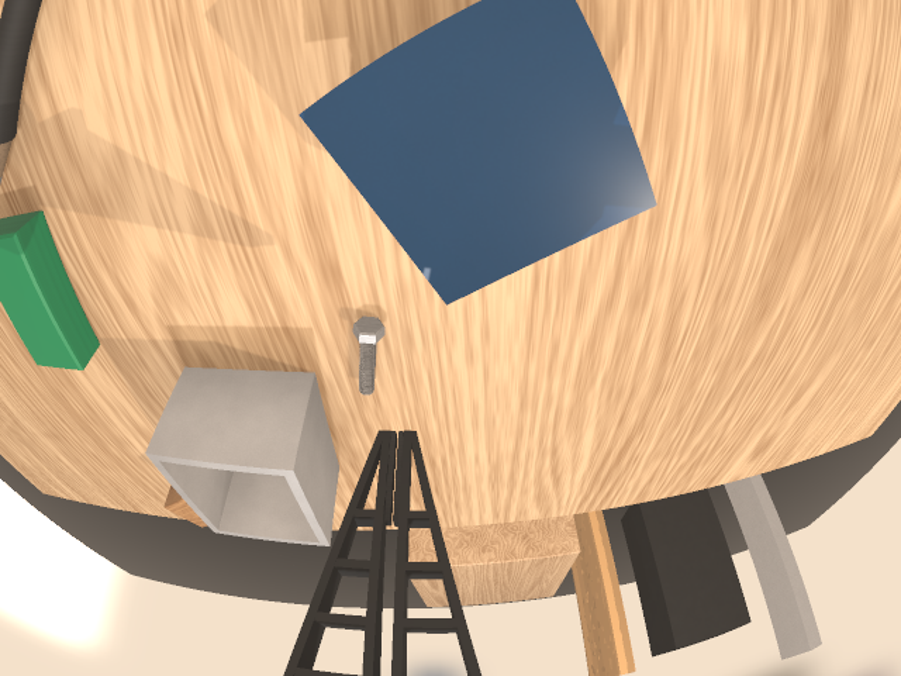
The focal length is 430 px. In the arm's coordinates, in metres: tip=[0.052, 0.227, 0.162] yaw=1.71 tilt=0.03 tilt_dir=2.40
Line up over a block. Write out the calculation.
Block: pixel (487, 141)
Going straight down, the gripper lands at: (406, 298)
Error right in the picture ≈ 0.024 m
Error up in the picture ≈ 0.086 m
Picture right, in the arm's axes = (cos(yaw), sin(yaw)) = (cos(1.71), sin(1.71)) = (-0.139, 0.990)
Picture up, in the arm's axes = (-sin(yaw), cos(yaw)) = (-0.990, -0.139)
Move = error right × picture right + error up × picture up = 0.024 × (-0.139, 0.990) + 0.086 × (-0.990, -0.139) = (-0.088, 0.012) m
Goal = tip + move = (0.052, 0.227) + (-0.088, 0.012) = (-0.036, 0.239) m
Length of the move = √((-0.088)² + 0.012²) = 0.089 m
Lined up already (within 0.02 m)? 0.089 ≥ 0.02, so no
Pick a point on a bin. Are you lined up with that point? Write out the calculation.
Bin: pixel (251, 440)
Going straight down, the gripper lands at: (406, 298)
Error right in the picture ≈ -0.074 m
Error up in the picture ≈ -0.044 m
Picture right, in the arm's axes = (cos(yaw), sin(yaw)) = (cos(1.71), sin(1.71)) = (-0.139, 0.990)
Picture up, in the arm's axes = (-sin(yaw), cos(yaw)) = (-0.990, -0.139)
Move = error right × picture right + error up × picture up = -0.074 × (-0.139, 0.990) + (-0.044) × (-0.990, -0.139) = (0.054, -0.067) m
Goal = tip + move = (0.052, 0.227) + (0.054, -0.067) = (0.106, 0.160) m
Length of the move = √(0.054² + (-0.067)²) = 0.086 m
Lined up (within 0.02 m)? 0.086 ≥ 0.02, so no
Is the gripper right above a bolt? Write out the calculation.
Bolt: pixel (368, 338)
Going straight down, the gripper lands at: (406, 298)
Error right in the picture ≈ -0.016 m
Error up in the picture ≈ -0.012 m
Picture right, in the arm's axes = (cos(yaw), sin(yaw)) = (cos(1.71), sin(1.71)) = (-0.139, 0.990)
Picture up, in the arm's axes = (-sin(yaw), cos(yaw)) = (-0.990, -0.139)
Move = error right × picture right + error up × picture up = -0.016 × (-0.139, 0.990) + (-0.012) × (-0.990, -0.139) = (0.014, -0.014) m
Goal = tip + move = (0.052, 0.227) + (0.014, -0.014) = (0.066, 0.213) m
Length of the move = √(0.014² + (-0.014)²) = 0.01980 m
Lined up (within 0.02 m)? 0.01980 < 0.02, so yes
